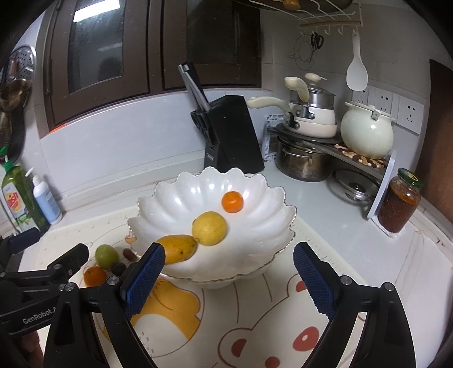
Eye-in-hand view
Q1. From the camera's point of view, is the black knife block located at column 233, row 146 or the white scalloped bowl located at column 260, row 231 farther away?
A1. The black knife block

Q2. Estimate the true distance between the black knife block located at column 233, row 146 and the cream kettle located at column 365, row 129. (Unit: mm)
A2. 342 millimeters

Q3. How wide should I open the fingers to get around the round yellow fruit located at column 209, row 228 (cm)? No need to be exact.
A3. 6 centimeters

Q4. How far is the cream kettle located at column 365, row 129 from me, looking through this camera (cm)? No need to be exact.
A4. 30 centimeters

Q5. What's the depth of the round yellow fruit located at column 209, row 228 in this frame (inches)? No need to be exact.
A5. 11 inches

